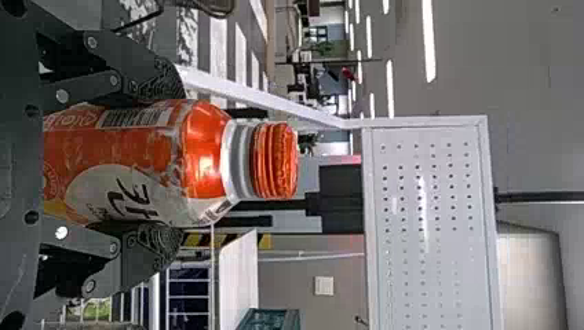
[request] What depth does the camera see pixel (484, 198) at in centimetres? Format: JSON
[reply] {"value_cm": 44.5}
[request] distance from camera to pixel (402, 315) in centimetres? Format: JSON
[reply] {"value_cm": 44.2}
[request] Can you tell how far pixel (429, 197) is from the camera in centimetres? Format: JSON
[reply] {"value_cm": 45.0}
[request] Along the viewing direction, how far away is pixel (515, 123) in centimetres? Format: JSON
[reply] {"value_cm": 230.1}
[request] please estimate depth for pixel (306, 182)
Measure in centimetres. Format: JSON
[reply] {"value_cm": 199.0}
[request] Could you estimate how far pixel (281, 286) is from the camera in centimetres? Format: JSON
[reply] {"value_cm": 209.7}
